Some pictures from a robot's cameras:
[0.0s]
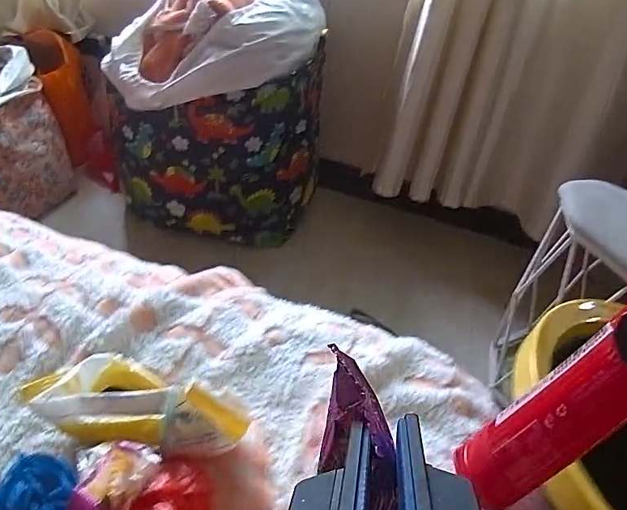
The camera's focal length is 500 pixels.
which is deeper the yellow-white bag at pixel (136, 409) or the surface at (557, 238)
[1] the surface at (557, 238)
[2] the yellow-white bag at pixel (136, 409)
[1]
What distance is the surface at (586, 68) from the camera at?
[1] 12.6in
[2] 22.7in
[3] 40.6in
[3]
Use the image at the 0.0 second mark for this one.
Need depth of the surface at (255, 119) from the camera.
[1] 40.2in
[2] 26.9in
[1]
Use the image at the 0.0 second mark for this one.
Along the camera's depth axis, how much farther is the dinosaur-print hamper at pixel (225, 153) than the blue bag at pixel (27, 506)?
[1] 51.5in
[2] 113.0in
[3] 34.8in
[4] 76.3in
[3]
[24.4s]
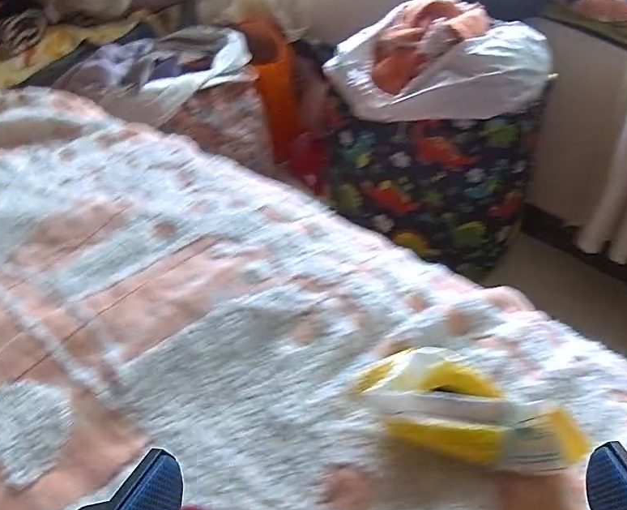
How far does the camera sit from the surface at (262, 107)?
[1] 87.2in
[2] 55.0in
[2]
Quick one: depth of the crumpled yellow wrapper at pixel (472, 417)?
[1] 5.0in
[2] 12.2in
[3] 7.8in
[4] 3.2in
[3]
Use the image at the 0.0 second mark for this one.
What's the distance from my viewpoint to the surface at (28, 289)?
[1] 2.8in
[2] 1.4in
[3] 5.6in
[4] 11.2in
[4]
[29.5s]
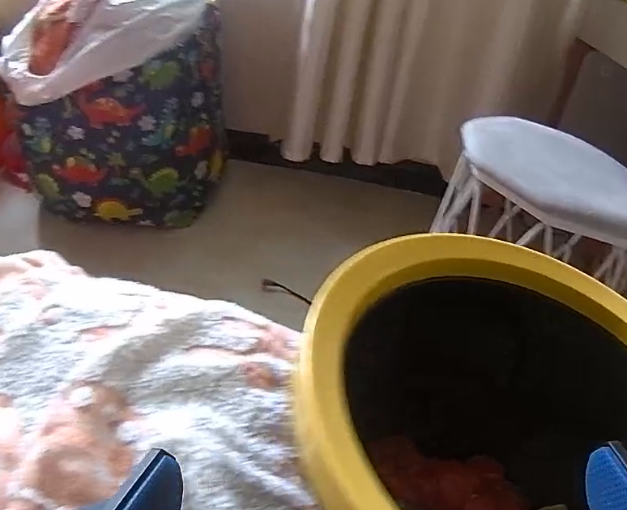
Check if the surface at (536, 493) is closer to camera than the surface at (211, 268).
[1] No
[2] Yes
[2]
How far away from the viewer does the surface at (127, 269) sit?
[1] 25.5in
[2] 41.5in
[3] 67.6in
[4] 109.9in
[2]
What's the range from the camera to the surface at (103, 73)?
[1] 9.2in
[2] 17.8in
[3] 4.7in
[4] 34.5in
[4]
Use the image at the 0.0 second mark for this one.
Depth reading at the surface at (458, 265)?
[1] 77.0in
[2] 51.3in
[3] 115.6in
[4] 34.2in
[2]
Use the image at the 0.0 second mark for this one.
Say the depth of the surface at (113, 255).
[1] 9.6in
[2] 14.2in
[2]
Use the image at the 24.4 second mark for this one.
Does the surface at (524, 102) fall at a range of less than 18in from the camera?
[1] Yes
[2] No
[2]
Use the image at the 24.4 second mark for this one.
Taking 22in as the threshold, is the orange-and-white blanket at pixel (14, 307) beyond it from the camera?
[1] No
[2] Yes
[1]
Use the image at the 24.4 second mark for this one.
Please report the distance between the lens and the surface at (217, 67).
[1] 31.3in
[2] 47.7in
[2]
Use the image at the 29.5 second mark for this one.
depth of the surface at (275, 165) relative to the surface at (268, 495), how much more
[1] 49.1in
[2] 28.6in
[1]
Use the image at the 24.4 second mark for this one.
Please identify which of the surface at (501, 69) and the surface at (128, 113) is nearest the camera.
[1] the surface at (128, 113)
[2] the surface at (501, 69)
[2]
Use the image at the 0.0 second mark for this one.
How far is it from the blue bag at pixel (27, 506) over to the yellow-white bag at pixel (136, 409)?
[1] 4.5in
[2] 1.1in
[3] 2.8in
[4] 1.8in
[3]
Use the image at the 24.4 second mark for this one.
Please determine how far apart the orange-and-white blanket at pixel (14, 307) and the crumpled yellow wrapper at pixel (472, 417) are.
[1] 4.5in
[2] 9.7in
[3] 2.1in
[2]
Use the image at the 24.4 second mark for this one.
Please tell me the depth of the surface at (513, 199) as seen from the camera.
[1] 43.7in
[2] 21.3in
[1]
